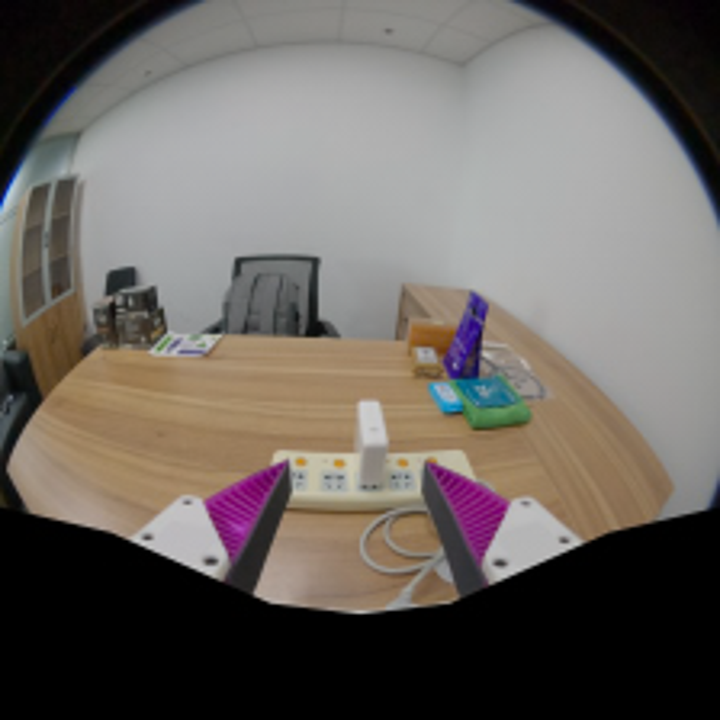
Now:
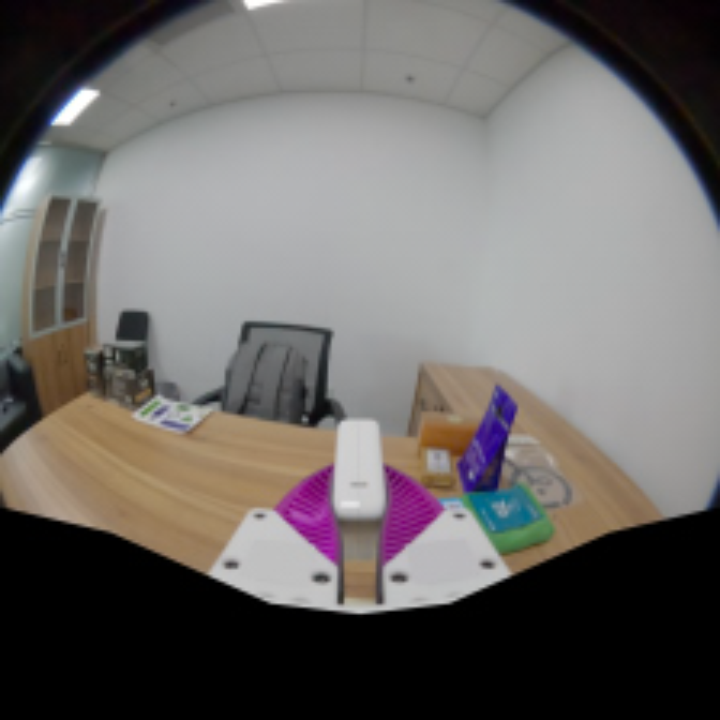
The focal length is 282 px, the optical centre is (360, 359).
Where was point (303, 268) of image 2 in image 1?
[286, 203]
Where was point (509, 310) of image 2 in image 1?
[485, 236]
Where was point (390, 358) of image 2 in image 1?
[373, 282]
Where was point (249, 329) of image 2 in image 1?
[240, 264]
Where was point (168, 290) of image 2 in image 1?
[154, 242]
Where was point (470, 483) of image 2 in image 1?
[455, 372]
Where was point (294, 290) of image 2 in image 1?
[277, 225]
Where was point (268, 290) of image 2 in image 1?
[252, 227]
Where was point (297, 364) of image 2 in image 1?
[290, 290]
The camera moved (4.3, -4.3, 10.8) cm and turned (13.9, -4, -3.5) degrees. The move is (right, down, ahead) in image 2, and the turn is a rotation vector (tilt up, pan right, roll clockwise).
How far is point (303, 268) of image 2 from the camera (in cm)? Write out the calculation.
Match in image 1: (286, 203)
Lens distortion: too large to triangulate
Depth by eye ≈ 159.0 cm
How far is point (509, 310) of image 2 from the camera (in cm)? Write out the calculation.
Match in image 1: (485, 236)
Lens distortion: too large to triangulate
Depth by eye ≈ 131.1 cm
